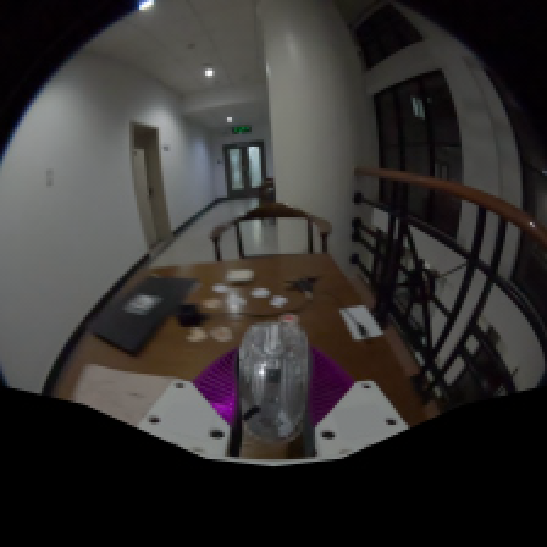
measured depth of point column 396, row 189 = 91.2cm
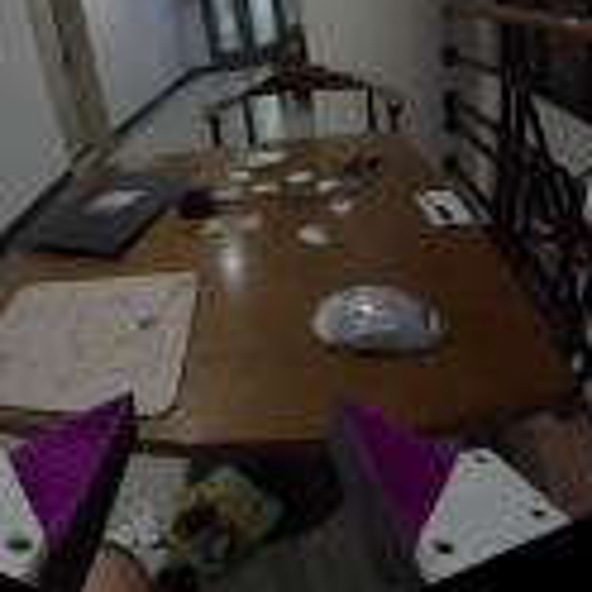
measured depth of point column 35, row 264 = 55.1cm
